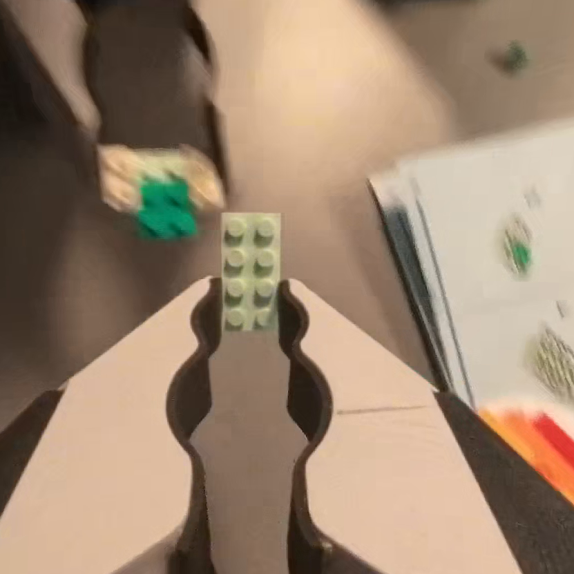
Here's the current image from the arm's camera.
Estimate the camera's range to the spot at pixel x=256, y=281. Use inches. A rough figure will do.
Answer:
That's 6 inches.
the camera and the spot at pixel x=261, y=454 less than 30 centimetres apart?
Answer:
Yes.
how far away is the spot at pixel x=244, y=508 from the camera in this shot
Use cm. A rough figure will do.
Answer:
Somewhere near 21 centimetres.
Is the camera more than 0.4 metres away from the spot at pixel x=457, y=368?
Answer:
No.
